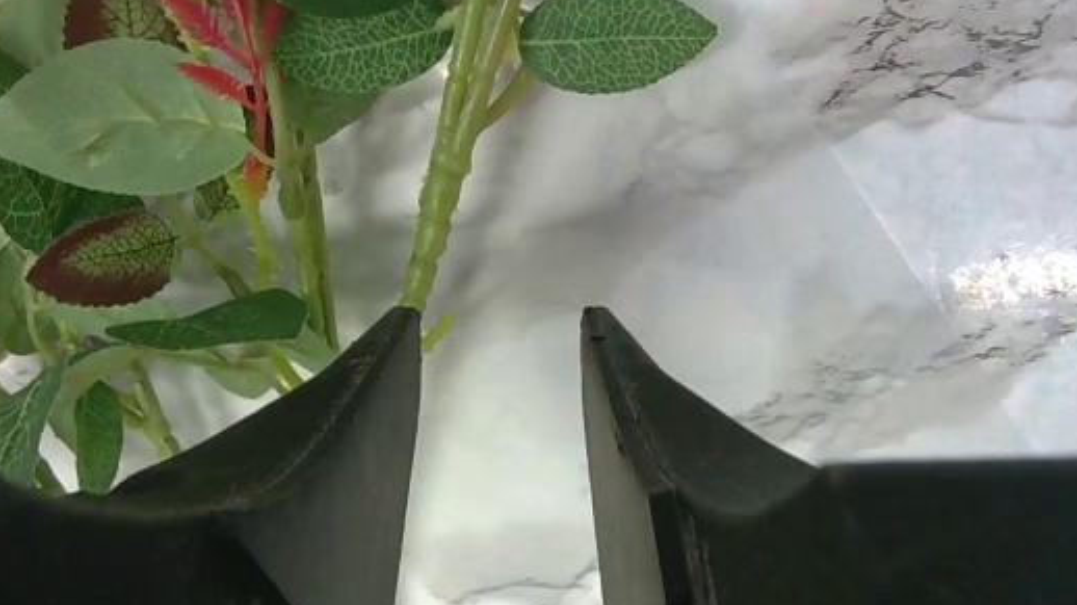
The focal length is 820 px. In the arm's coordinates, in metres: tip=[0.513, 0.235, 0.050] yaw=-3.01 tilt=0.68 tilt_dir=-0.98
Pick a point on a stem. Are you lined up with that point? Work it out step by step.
Stem: pixel (450, 165)
Where the gripper would land if lowered vertically: (548, 278)
Offset right in the image ≈ -0.011 m
Offset up in the image ≈ 0.029 m
Image right, in the arm's axes = (cos(yaw), sin(yaw)) = (cos(-3.01), sin(-3.01)) = (-0.991, -0.131)
Image up, in the arm's axes = (-sin(yaw), cos(yaw)) = (0.131, -0.991)
Move = offset right · image right + offset up · image up = -0.011 · (-0.991, -0.131) + 0.029 · (0.131, -0.991) = (0.015, -0.027) m
New position = tip + move = (0.513, 0.235) + (0.015, -0.027) = (0.528, 0.208) m
Length of the move = √(0.015² + (-0.027)²) = 0.031 m
Lined up (within 0.02 m)? 0.031 ≥ 0.02, so no
